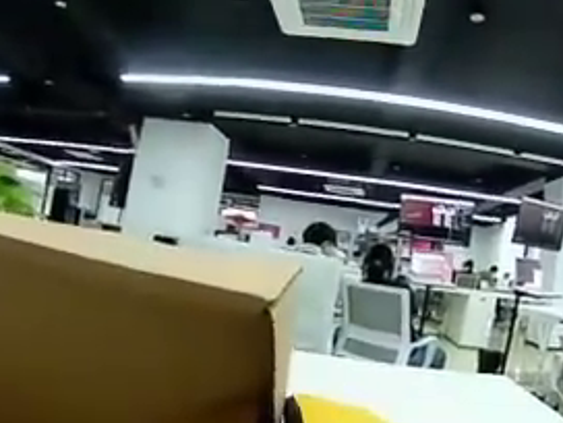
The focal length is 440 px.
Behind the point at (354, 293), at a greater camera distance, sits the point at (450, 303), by 3.07m.
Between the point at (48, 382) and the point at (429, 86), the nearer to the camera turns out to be the point at (48, 382).
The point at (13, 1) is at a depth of 2.83m.
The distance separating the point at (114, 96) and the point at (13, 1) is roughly 1.68m.
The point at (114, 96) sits 4.38m from the camera.
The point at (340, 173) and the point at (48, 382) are 4.59m apart.
